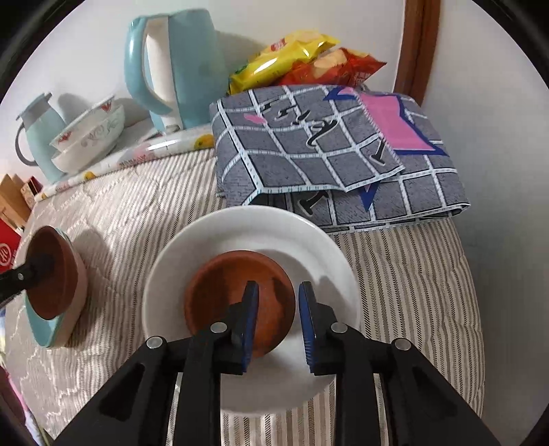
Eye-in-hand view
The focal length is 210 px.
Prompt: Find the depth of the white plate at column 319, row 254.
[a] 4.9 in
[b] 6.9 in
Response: [a]

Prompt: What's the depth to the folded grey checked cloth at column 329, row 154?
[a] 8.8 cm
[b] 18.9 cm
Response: [b]

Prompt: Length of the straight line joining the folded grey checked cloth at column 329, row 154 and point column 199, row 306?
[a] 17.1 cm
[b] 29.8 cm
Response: [a]

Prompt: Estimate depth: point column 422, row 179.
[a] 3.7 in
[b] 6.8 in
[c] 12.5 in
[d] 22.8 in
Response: [b]

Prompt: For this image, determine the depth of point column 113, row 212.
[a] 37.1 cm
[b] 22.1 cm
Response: [b]

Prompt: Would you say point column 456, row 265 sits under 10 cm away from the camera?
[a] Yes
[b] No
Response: [b]

